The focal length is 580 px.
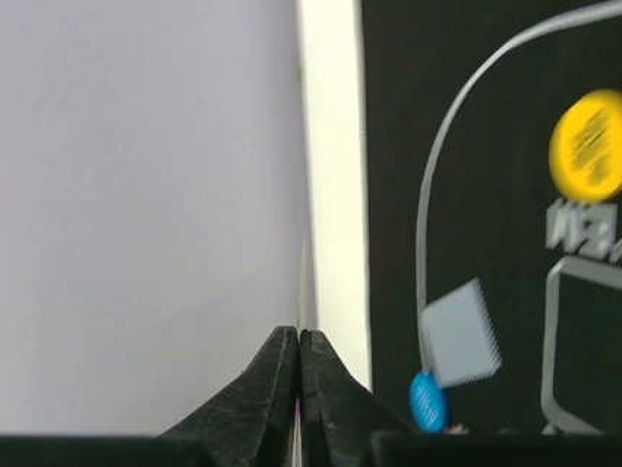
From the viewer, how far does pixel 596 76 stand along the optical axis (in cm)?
28.1

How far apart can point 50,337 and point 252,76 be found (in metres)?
0.408

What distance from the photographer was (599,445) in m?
0.033

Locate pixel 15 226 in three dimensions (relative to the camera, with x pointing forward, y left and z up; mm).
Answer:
(670, 345, 8)

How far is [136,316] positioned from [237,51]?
0.355 meters

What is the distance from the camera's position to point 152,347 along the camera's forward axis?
73.7 cm

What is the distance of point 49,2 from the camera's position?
65.5 cm

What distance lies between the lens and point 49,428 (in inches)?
27.81

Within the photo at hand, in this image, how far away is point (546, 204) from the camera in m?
0.321

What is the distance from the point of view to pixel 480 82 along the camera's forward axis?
0.370 metres

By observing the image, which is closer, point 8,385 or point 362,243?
point 362,243

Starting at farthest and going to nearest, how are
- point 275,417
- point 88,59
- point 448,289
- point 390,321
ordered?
1. point 88,59
2. point 390,321
3. point 448,289
4. point 275,417

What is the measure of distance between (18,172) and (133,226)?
0.142 meters

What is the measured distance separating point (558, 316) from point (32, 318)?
603 mm

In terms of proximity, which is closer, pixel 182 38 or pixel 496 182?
pixel 496 182

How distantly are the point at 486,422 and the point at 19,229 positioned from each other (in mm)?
557

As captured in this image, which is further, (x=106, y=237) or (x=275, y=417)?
(x=106, y=237)

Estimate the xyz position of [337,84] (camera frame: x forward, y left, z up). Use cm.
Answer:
(60.1, -2.7, 15.2)

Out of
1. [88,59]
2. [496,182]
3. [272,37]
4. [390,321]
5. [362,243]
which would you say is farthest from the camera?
[272,37]

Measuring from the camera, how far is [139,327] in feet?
2.390

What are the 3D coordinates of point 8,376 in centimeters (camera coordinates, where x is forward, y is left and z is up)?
(68.5, 36.8, -17.4)

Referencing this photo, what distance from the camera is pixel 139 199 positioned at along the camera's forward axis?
0.711 meters

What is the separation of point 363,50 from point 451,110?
160mm
